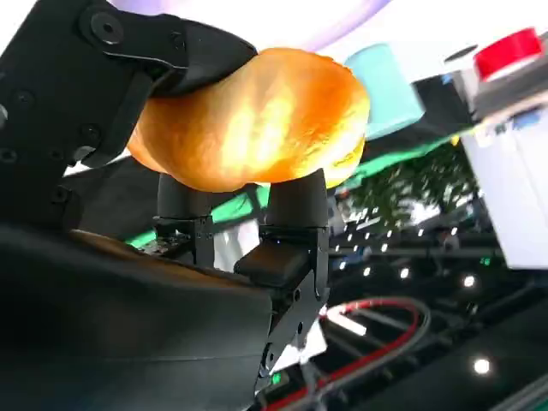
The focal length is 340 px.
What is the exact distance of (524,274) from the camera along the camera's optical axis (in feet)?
14.143

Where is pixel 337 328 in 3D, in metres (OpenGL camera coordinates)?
(0.997, -1.888, -5.266)

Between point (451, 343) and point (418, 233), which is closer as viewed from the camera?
point (451, 343)

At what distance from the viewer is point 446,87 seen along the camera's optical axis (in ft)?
2.939

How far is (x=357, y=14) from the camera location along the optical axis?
0.262 metres

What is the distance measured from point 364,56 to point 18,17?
1.068 ft

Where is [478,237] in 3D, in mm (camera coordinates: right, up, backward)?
(2851, -408, -4658)

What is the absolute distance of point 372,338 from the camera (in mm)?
4812

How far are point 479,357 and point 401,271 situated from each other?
1.877m

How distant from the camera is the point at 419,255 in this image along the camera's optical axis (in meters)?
5.147

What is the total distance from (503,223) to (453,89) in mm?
1727

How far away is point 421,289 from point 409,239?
78.3cm

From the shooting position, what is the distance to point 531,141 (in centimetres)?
184.6

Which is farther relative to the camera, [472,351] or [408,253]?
[408,253]

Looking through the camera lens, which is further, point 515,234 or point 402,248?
point 402,248

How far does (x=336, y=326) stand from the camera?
529.8 centimetres

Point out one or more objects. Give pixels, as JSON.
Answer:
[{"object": "bread", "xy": [257, 120]}]

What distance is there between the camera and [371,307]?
5.397 metres
